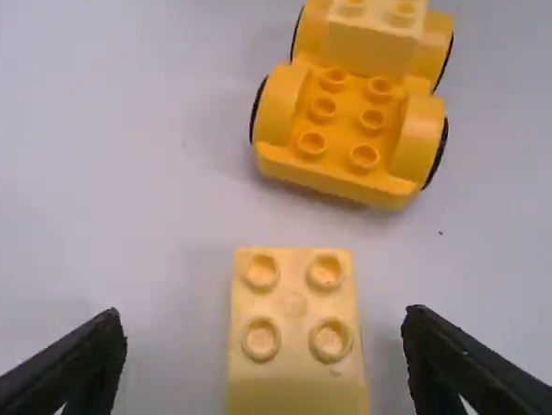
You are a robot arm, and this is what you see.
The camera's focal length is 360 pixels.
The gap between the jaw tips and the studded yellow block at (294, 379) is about 1.6 cm.
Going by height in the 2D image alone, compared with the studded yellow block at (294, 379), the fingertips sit higher.
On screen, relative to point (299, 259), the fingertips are lower.
